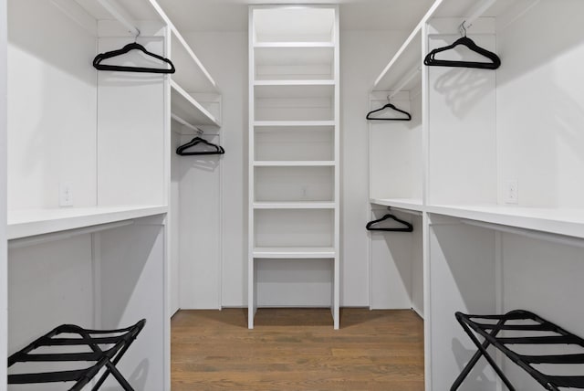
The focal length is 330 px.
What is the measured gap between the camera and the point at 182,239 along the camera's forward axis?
9.46 ft

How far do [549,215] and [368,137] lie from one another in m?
2.00

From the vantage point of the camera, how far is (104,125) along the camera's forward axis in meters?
1.59

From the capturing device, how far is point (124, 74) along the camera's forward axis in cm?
158

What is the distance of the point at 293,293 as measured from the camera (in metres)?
2.89

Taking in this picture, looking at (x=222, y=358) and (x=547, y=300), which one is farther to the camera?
(x=222, y=358)

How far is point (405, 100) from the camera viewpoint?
2900 millimetres

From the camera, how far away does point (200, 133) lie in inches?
113

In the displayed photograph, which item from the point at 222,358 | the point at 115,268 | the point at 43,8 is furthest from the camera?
the point at 222,358

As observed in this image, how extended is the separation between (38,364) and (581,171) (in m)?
2.15

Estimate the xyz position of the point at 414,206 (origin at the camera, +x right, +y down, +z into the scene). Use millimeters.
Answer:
(648, 60, 1769)

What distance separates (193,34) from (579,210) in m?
2.92

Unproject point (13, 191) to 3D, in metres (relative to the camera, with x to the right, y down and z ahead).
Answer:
(-0.95, -0.01, 1.15)

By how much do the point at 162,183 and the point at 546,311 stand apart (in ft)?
5.73

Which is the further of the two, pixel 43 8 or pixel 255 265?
pixel 255 265

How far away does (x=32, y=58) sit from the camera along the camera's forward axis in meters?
1.23

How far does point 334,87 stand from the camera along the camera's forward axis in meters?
2.46

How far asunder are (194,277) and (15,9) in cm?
221

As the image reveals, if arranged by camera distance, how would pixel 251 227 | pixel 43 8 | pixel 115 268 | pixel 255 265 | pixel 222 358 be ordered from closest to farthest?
1. pixel 43 8
2. pixel 115 268
3. pixel 222 358
4. pixel 251 227
5. pixel 255 265

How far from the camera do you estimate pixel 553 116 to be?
4.38ft

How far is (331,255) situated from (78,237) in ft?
5.11

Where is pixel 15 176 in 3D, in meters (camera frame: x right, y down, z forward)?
(-0.95, -0.06, 1.15)

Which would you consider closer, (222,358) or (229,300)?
(222,358)
